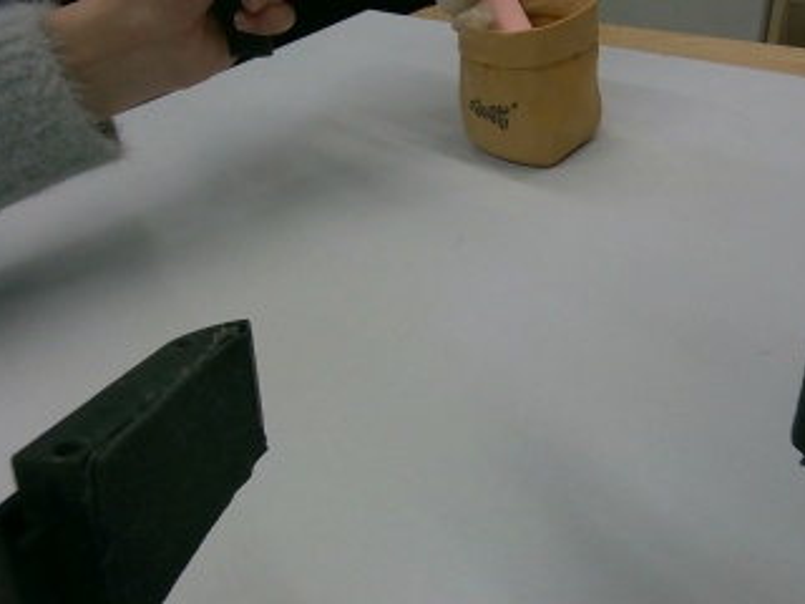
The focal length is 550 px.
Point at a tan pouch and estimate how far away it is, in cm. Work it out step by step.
Pixel: (532, 109)
Opposite edges: (460, 85), (596, 81)
Size in the image = sqrt((596 - 460)^2 + (85 - 81)^2) = 136 px
Physical size: about 7.6 cm
Depth = focal length * physical size / size in the image = 550 * 7.6 / 136 = 30.7 cm
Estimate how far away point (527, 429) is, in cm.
18.8
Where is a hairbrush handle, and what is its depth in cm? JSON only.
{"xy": [250, 44], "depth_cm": 31.1}
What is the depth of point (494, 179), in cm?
31.6
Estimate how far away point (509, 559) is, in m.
0.157
